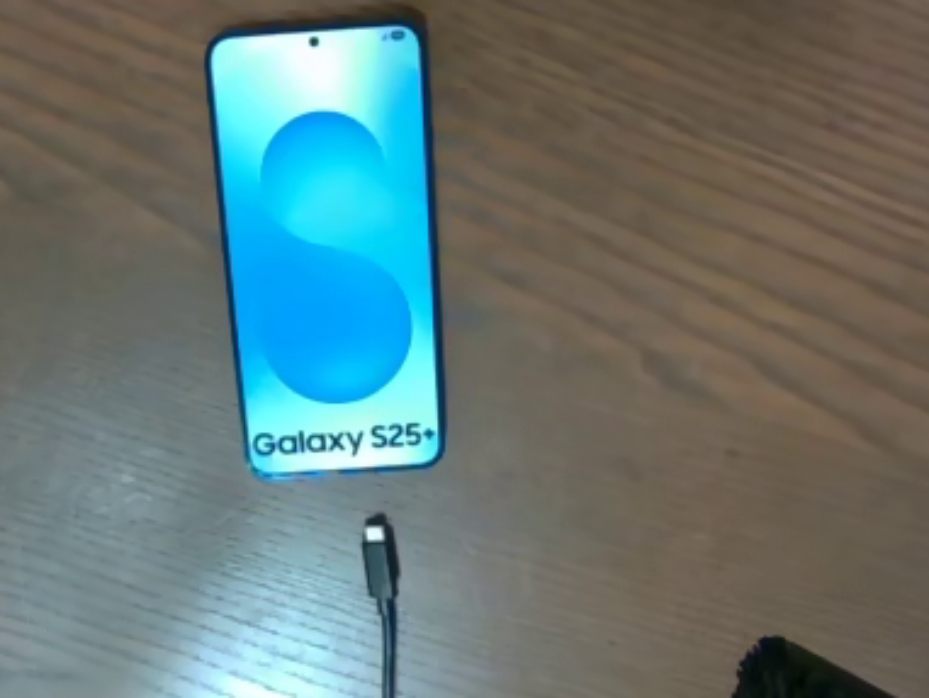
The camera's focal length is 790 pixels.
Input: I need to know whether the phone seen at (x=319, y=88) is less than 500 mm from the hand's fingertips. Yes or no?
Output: Yes.
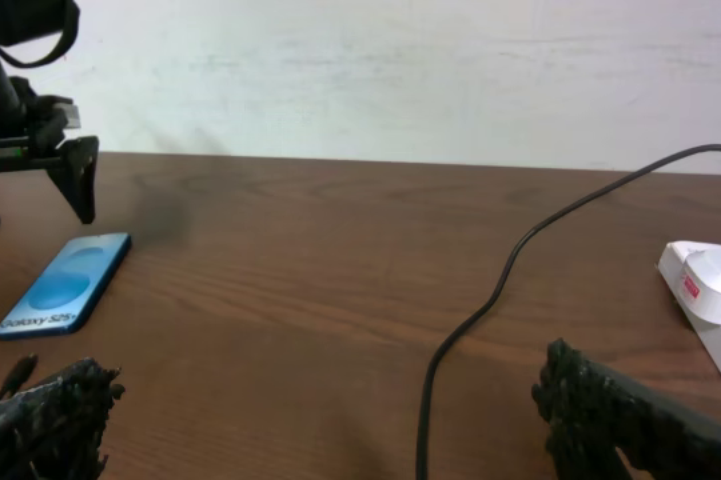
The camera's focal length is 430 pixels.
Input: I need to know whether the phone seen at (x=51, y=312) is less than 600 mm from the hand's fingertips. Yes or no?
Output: Yes.
